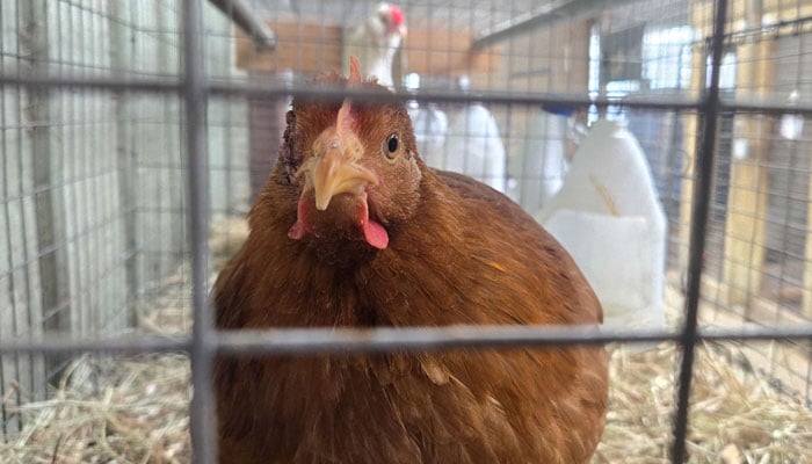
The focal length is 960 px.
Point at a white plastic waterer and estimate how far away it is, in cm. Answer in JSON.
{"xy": [614, 225], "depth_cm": 120.4}
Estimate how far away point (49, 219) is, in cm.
101.1
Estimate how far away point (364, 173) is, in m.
0.591
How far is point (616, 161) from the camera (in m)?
1.230
